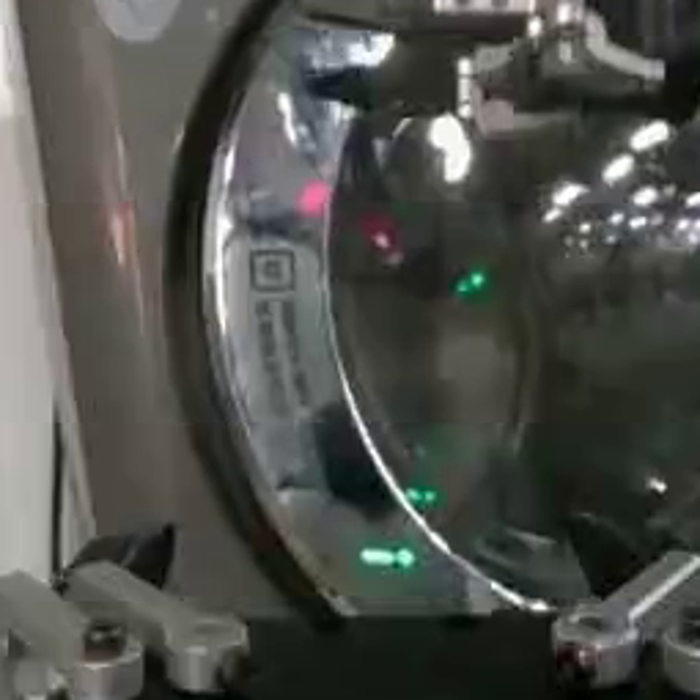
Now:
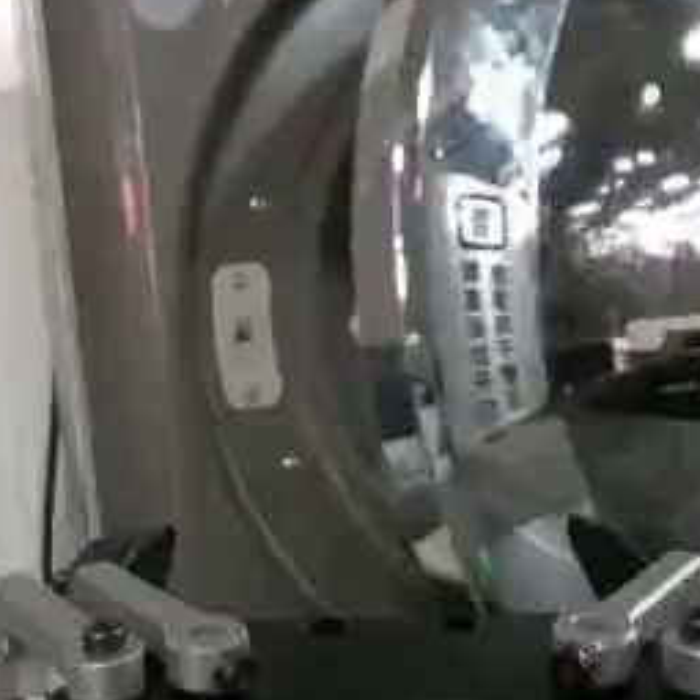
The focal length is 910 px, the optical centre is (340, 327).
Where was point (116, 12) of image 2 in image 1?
[93, 29]
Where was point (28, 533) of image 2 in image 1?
[35, 560]
